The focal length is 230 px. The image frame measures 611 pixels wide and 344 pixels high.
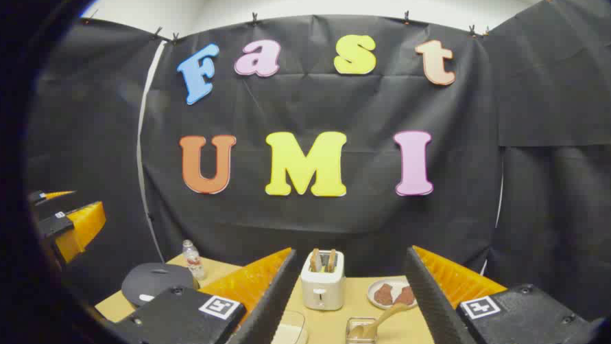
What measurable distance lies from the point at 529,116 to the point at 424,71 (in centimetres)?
54.1

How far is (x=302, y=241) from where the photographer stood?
0.93m

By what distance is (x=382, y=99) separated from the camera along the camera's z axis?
86.3 centimetres

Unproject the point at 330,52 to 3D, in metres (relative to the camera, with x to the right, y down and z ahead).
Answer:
(0.091, -0.632, 0.891)

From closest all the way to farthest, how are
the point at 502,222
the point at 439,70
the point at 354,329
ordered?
the point at 354,329 → the point at 502,222 → the point at 439,70

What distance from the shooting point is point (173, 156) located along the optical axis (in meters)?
0.97

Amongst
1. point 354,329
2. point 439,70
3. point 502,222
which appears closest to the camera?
point 354,329

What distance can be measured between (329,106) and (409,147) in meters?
0.39

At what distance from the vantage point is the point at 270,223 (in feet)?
3.11

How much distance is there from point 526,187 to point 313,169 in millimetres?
930

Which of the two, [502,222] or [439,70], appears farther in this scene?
[439,70]

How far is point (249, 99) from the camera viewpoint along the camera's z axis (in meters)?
0.96

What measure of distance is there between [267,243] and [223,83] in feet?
2.89

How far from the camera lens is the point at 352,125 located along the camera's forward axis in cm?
90.2

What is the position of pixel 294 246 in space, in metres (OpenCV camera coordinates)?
(-0.060, 0.374, 0.932)

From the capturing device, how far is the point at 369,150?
885 mm

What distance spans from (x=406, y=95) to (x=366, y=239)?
0.74m

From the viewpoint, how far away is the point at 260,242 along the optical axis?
3.123 ft

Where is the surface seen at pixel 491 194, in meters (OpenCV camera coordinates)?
(0.827, 0.126, 0.732)

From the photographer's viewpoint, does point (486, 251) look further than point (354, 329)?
Yes

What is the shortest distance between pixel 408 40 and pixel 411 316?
130.5cm

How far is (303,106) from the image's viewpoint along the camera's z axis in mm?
929

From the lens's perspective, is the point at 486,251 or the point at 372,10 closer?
the point at 486,251
